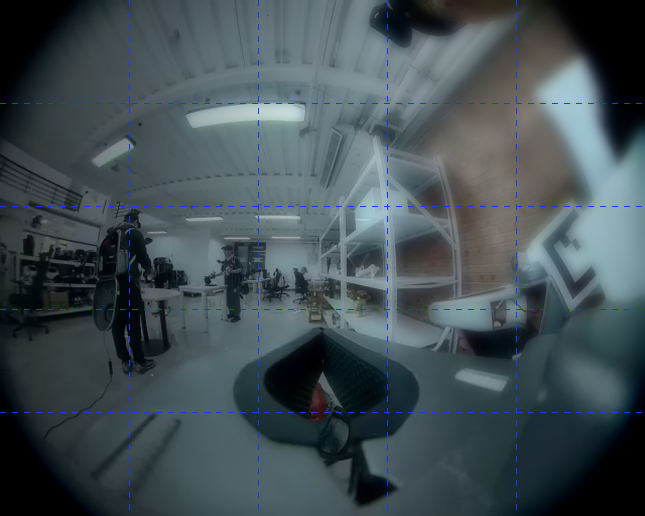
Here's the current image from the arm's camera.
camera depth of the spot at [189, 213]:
12 ft
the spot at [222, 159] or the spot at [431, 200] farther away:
the spot at [222, 159]
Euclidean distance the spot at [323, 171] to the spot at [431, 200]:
6 ft
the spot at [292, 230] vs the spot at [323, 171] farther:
the spot at [292, 230]
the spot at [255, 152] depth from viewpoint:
7 ft
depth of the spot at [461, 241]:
3 ft
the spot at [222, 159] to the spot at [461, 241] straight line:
11 ft
